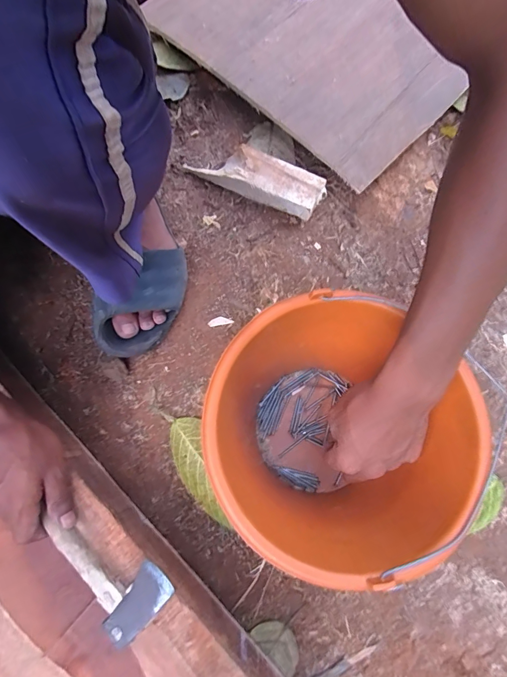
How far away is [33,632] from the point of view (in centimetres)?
41.9

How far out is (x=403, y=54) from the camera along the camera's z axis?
0.587 metres

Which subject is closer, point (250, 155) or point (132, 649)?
point (132, 649)

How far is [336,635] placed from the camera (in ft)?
1.394

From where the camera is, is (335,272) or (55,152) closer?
(55,152)

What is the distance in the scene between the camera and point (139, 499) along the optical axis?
46.1cm

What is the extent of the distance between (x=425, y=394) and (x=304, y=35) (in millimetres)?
598

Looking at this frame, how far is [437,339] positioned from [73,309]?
0.465 meters

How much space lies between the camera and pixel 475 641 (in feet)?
1.385

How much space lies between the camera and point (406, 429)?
322 mm

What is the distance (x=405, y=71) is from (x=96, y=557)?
781 mm

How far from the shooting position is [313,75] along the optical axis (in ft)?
1.856

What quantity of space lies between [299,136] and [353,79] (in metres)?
0.138

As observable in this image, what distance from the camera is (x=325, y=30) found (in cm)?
58.5

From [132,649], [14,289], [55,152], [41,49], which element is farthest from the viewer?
[14,289]

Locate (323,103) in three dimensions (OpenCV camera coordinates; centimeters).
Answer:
(10.5, -35.2, 55.6)

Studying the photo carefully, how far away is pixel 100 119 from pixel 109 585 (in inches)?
15.65

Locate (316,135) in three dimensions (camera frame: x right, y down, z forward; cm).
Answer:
(9.2, -29.6, 54.1)

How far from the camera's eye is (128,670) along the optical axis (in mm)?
400

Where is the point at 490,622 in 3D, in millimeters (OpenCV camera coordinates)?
(273, 328, 427)

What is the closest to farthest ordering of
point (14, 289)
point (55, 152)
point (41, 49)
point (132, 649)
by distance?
point (41, 49) < point (55, 152) < point (132, 649) < point (14, 289)

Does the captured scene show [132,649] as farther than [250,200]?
No

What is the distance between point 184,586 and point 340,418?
0.784 ft
